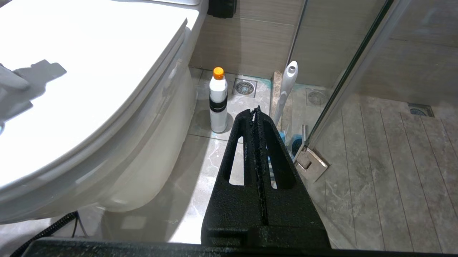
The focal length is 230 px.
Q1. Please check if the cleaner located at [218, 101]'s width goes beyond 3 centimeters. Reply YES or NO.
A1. YES

